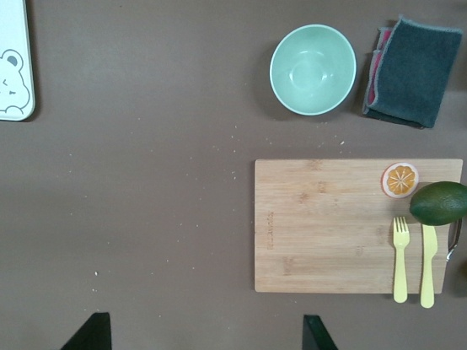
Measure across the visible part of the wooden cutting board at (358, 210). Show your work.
Physical size ~ 23.6 cm
Edges: (358, 159), (358, 293)
Apparent size = 293 - 159 = 134 px
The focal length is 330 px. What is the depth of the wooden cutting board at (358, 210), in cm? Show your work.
Distance from the camera = focal length * physical size / apparent size = 330 * 23.6 / 134 = 58.1 cm
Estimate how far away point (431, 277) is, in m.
0.555
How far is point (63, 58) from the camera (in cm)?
52.4
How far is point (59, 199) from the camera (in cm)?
58.5
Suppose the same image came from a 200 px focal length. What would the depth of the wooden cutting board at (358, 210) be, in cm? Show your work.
Distance from the camera = focal length * physical size / apparent size = 200 * 23.6 / 134 = 35.2 cm
